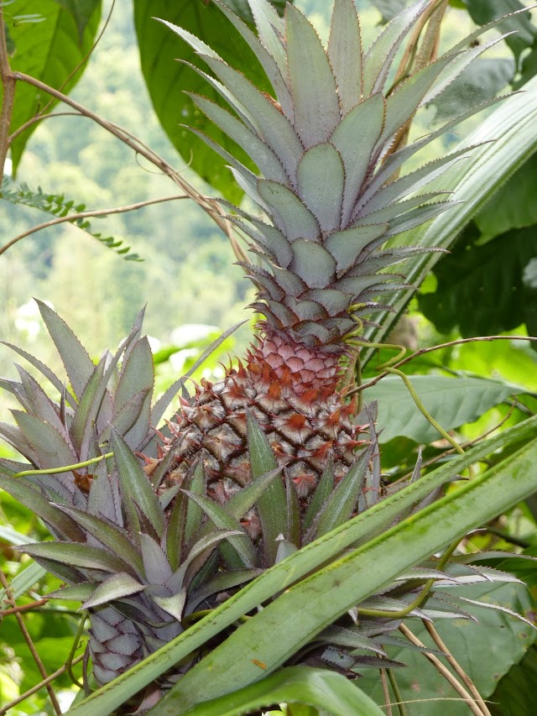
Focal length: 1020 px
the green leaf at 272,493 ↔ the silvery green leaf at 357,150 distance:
19.2 cm.
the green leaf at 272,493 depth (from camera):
52.2 cm.
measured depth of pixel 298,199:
55.7 cm.
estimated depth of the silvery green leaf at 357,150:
55.7 cm.
